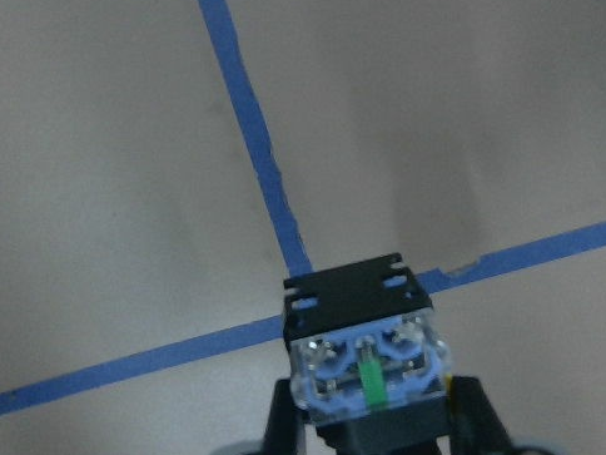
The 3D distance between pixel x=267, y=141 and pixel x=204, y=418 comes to 12.4 centimetres.
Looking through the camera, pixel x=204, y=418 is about 25.8 centimetres away.
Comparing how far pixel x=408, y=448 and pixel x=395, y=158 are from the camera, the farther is pixel x=395, y=158.
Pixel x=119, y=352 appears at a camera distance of 25.4 centimetres.
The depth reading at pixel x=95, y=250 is 24.4 centimetres.
